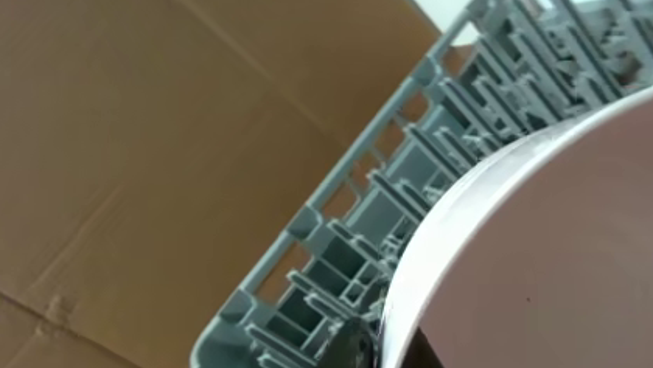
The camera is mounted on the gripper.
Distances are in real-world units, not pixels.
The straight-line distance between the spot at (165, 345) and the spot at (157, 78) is 32.9 cm.
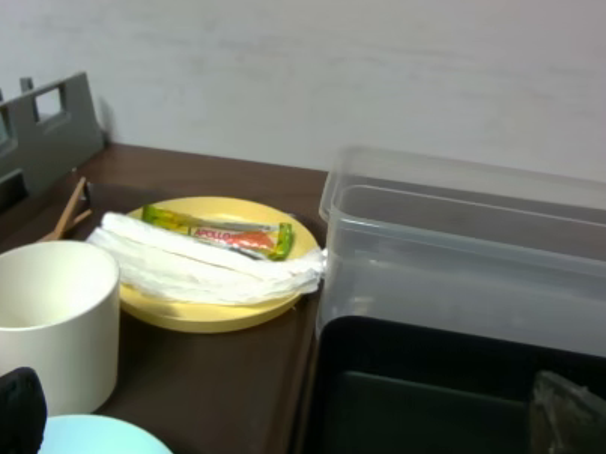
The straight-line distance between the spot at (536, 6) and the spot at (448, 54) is 9.2 cm.
